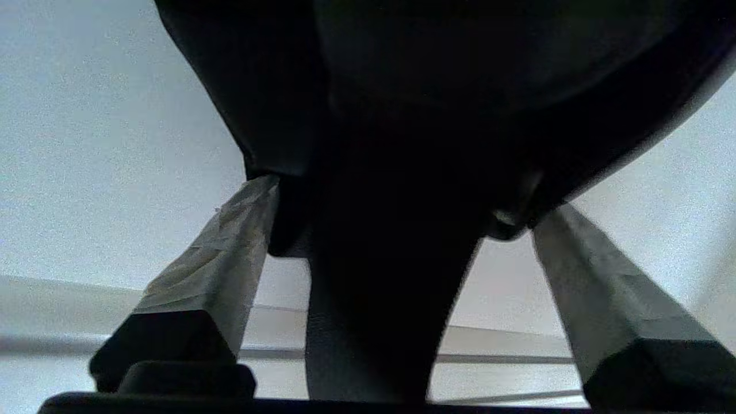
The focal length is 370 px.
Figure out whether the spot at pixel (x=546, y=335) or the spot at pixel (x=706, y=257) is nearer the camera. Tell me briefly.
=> The spot at pixel (x=546, y=335) is closer.
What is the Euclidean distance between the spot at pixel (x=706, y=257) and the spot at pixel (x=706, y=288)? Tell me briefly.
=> 3.9cm or so.
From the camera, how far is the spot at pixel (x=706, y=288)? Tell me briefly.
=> The spot at pixel (x=706, y=288) sits about 45.5cm away.
